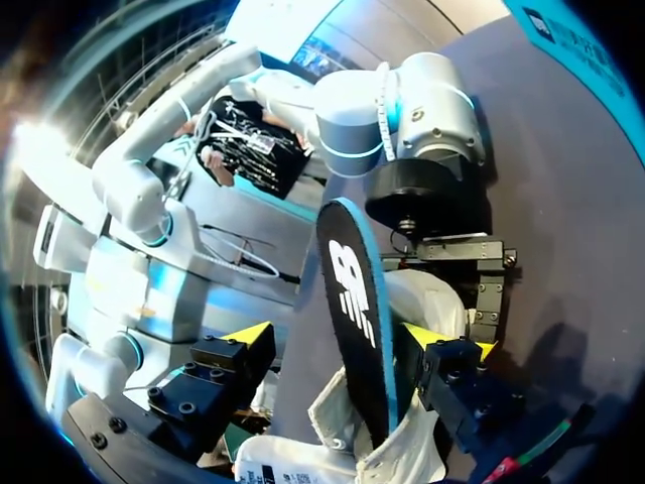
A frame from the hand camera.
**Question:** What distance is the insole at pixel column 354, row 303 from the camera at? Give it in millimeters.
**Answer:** Roughly 111 millimeters.

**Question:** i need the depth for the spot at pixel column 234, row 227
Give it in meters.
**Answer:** Roughly 2.065 meters.

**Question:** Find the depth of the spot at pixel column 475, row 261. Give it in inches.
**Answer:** Roughly 5.2 inches.

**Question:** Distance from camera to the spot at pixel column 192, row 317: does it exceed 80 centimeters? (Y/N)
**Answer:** N

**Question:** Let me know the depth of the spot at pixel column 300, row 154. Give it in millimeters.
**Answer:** The camera is 1005 millimeters from the spot at pixel column 300, row 154.

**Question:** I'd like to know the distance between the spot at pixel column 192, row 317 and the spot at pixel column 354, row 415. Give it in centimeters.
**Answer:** Just about 59.2 centimeters.

